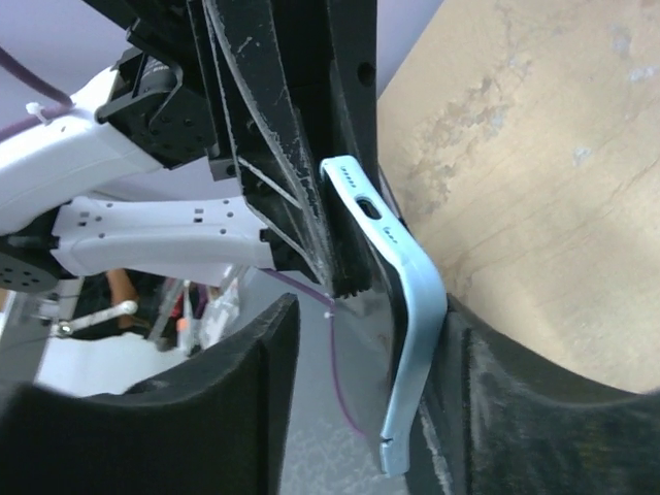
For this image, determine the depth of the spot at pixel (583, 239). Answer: 31.6 cm
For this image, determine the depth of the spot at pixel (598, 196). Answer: 31.3 cm
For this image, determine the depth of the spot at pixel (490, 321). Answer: 37.2 cm
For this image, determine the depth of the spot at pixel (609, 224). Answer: 30.1 cm
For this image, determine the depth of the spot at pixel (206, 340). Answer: 94.8 cm
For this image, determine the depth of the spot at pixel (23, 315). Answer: 112.3 cm
